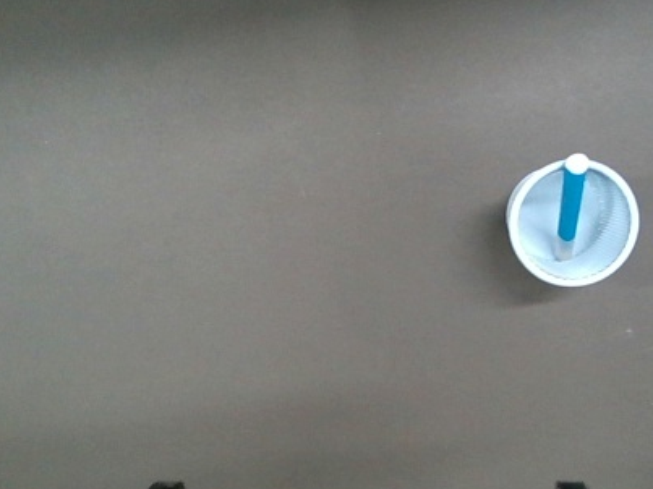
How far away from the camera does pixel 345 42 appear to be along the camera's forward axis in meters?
0.55

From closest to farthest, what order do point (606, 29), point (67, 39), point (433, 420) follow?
point (606, 29) → point (433, 420) → point (67, 39)

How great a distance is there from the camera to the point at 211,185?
578 millimetres

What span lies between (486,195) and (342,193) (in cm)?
12.5

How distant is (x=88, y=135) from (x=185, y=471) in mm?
325

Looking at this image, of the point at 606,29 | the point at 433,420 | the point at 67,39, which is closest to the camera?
the point at 606,29

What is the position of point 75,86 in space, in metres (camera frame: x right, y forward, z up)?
(-0.221, 0.594, 0.140)

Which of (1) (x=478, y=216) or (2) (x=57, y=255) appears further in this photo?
(2) (x=57, y=255)

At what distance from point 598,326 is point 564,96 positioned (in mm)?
200

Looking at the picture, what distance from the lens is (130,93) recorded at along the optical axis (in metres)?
0.58

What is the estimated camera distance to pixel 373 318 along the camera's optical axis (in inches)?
22.01

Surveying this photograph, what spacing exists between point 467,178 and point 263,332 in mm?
229

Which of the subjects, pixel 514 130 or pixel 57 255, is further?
pixel 57 255

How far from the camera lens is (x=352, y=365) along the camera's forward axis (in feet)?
1.86

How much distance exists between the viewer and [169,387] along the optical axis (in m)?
0.60

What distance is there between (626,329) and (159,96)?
1.505 ft

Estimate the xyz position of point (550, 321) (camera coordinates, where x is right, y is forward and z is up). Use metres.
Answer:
(0.196, 0.530, -0.067)

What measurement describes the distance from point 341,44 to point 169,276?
257mm

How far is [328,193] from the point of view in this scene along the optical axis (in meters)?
0.56

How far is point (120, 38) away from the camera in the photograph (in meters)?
0.58

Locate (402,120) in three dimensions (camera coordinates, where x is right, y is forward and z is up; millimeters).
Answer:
(66, 541, 106)

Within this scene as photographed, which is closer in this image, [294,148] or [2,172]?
[294,148]

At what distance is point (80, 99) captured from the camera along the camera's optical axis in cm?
59.5
